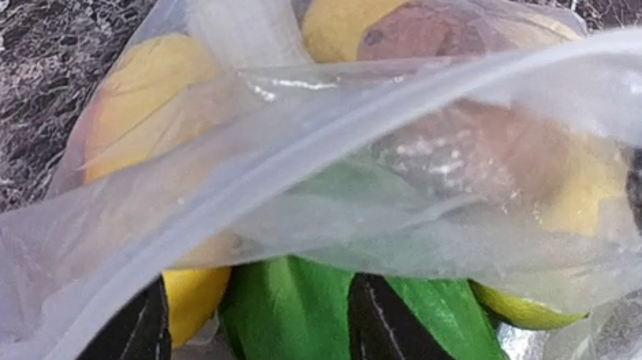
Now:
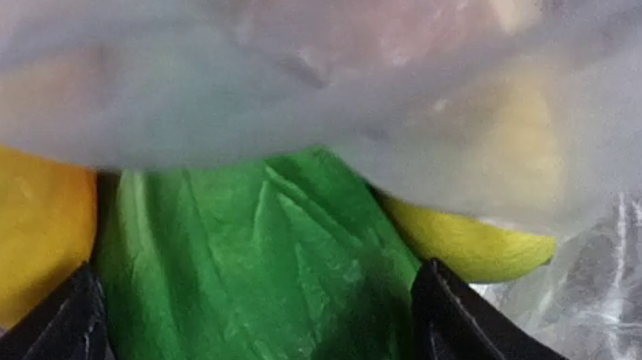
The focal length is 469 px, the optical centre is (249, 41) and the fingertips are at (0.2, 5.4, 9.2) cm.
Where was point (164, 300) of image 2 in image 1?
[301, 321]
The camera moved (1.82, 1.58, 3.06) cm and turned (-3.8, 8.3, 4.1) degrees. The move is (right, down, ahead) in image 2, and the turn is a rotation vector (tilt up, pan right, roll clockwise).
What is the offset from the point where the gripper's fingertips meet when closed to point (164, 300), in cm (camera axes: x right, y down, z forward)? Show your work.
Match in image 1: (301, 321)
Lens distortion: too large to triangulate
Depth ≈ 8.6 cm
Right of the camera ≈ -1.8 cm
Down from the camera ≈ 5.4 cm
From the fingertips = (right, down, depth) − fingertips = (-1.8, 5.4, 8.6) − (0.2, 5.4, 9.2) = (-2.0, 0.0, -0.6) cm
Between the fingers? yes
